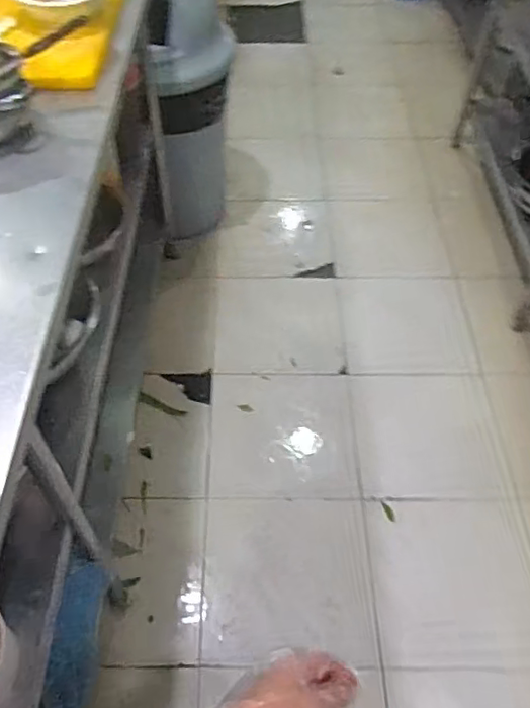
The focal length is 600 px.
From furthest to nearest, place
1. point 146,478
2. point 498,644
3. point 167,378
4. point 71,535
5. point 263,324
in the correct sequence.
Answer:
point 263,324 > point 167,378 > point 146,478 > point 498,644 > point 71,535

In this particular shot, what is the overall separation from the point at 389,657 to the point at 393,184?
6.165 feet

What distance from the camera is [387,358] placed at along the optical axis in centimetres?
194.7

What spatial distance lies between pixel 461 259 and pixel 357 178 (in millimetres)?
592

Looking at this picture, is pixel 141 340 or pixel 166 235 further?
pixel 166 235

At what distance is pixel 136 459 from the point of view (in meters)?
1.675

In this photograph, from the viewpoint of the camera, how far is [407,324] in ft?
6.670

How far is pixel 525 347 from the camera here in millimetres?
2006

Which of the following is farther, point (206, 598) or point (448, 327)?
point (448, 327)

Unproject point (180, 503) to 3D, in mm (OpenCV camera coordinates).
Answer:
(-232, 411, 1607)

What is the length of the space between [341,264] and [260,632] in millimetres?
1410

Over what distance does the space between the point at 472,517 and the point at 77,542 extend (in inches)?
41.35

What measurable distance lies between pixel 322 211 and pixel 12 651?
1.900 meters

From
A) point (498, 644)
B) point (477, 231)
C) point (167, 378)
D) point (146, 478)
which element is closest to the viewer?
point (498, 644)

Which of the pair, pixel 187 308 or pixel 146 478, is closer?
pixel 146 478

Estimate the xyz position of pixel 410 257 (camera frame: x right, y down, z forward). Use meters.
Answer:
(0.555, -0.366, 2.339)

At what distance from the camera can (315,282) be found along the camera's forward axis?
2.110 meters

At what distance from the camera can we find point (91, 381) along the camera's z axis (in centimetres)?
119.6

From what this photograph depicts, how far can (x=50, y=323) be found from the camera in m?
0.786

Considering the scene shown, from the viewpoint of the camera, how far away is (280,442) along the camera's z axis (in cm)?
173.6

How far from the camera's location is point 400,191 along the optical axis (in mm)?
2588

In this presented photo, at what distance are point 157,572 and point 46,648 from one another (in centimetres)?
61.4

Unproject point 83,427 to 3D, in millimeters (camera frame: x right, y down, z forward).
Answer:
(-357, 146, 1153)
